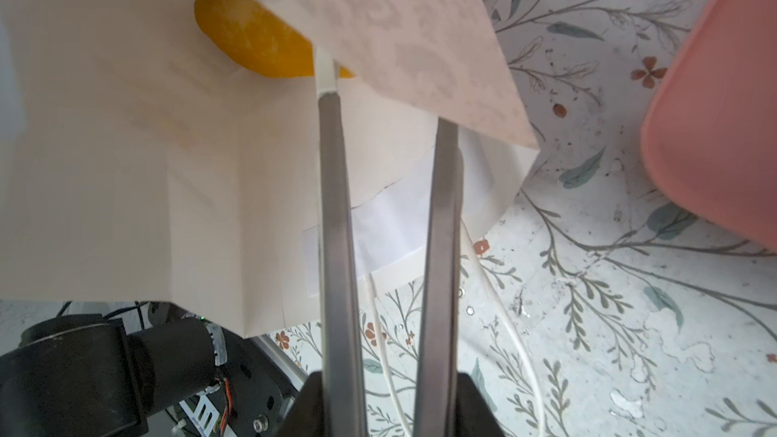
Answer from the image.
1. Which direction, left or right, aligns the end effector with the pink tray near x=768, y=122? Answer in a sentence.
It's right for the pink tray.
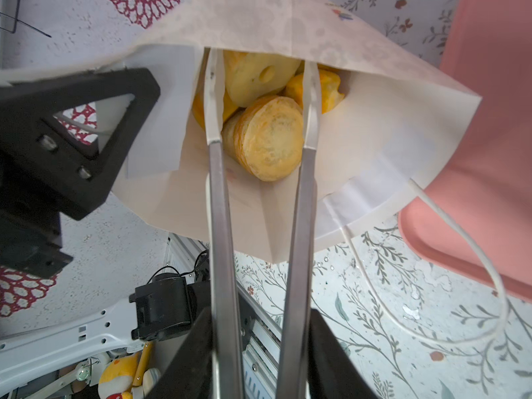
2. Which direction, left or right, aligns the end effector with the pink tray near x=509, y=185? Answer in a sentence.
It's right for the pink tray.
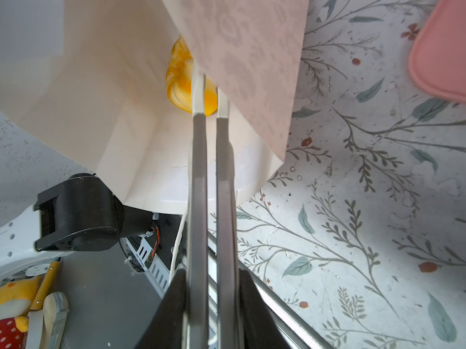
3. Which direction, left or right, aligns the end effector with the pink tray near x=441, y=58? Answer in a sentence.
It's right for the pink tray.
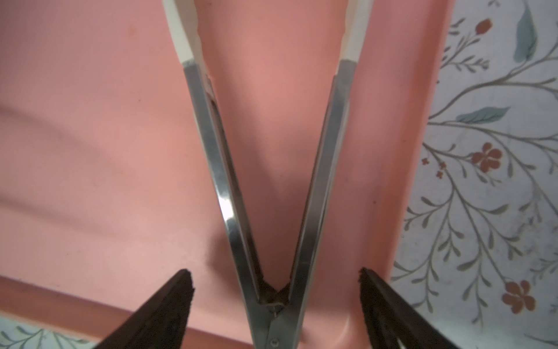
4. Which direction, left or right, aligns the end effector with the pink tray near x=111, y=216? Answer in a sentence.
It's left for the pink tray.
